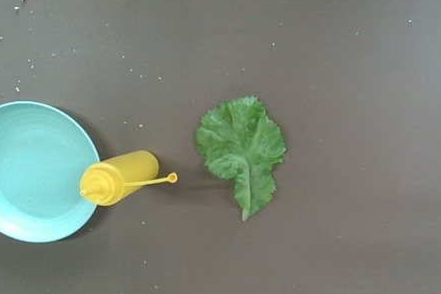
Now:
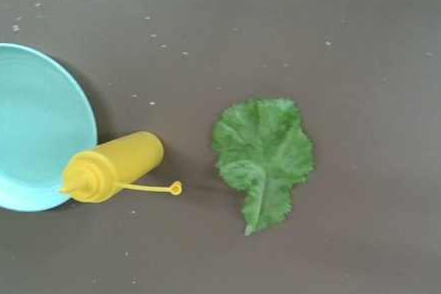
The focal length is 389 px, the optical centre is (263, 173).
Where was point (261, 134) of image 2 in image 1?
[236, 130]
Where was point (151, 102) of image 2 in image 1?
[140, 125]
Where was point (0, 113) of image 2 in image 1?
[15, 163]
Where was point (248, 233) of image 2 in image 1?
[244, 218]
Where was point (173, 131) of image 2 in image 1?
[163, 145]
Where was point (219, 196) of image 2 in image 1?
[213, 191]
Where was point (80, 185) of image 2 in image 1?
[96, 189]
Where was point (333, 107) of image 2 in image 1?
[290, 95]
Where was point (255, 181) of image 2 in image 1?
[239, 169]
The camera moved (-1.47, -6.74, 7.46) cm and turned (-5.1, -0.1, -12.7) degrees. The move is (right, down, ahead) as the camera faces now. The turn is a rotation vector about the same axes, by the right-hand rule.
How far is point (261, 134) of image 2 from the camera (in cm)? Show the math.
In image 1: (236, 130)
Lens distortion: small
Without the rotation = (236, 130) rotated by (5.1, 0.1, 12.7) degrees = (250, 90)
Shift in y = 90 - 134 = -44 px
Pixels from centre = 90 - 173 = -83 px
Depth = (focal length * move down - pixels from centre * move ahead) / shift = (389 * (-6.74) - (-83) * 7.46) / (-44) = (-2621.86 - (-619.18)) / (-44) = -2002.68 / (-44) = 45.5 cm
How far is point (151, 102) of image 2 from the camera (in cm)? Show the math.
In image 1: (140, 125)
Lens distortion: small
Without the rotation = (140, 125) rotated by (5.1, 0.1, 12.7) degrees = (156, 63)
Shift in y = 63 - 102 = -39 px
Pixels from centre = 63 - 173 = -110 px
Depth = (focal length * move down - pixels from centre * move ahead) / shift = (389 * (-6.74) - (-110) * 7.46) / (-39) = (-2621.86 - (-820.6)) / (-39) = -1801.26 / (-39) = 46.2 cm
